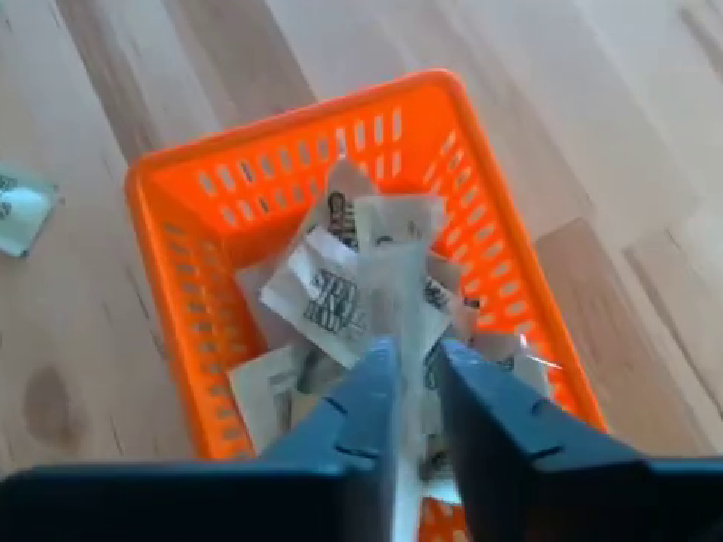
Looking down the gripper's axis, the fingertips are behind the sweetener packet at x=264, y=377 by 46 mm.
The horizontal and vertical correction to target the sweetener packet at x=264, y=377 is 48 mm left and 35 mm down.
In the tool frame, the orange bin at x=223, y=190 is offset from the fingertips by 65 mm left, 22 mm up and 80 mm forward.
